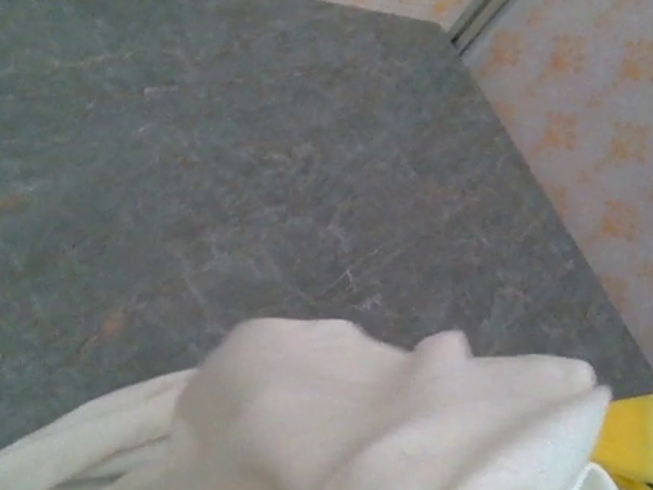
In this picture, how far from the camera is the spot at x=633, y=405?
0.220 m

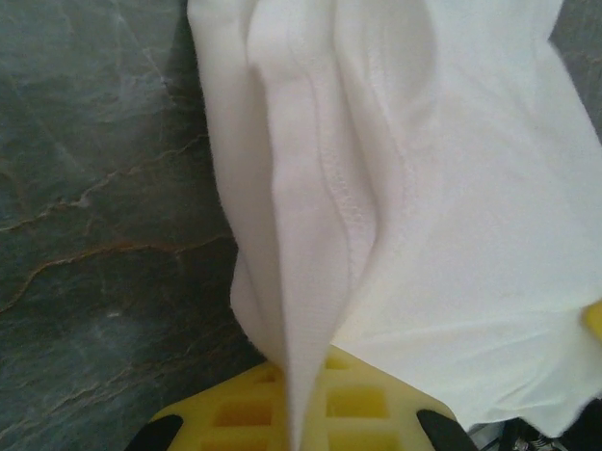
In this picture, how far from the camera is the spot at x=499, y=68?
0.181 m

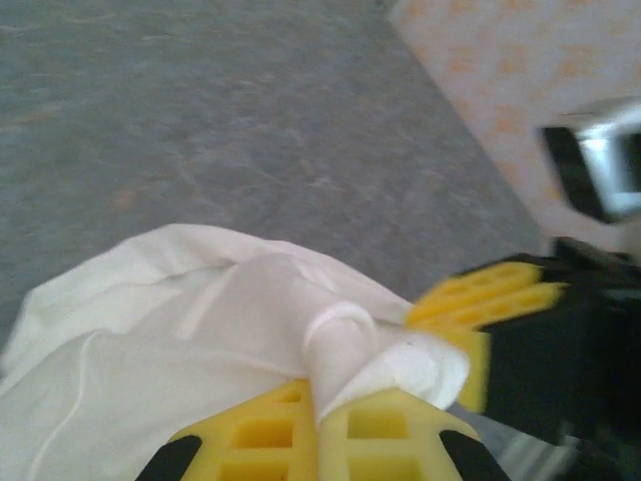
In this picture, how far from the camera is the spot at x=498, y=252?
0.529 m

